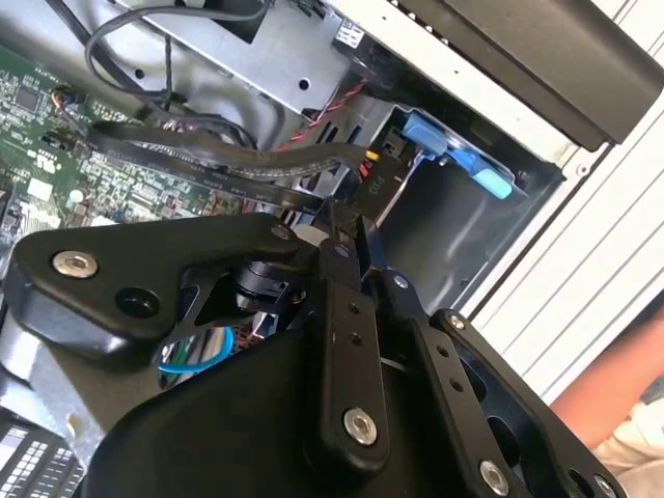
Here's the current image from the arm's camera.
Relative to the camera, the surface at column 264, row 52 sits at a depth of 18.1 centimetres.
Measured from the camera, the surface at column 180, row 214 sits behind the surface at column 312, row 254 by 17.0 centimetres.
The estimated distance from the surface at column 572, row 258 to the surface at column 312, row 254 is 33.4 centimetres.
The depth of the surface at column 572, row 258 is 36.7 centimetres.
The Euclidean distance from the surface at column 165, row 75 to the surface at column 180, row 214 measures 9.1 centimetres.
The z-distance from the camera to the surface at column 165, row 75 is 26.0 centimetres.
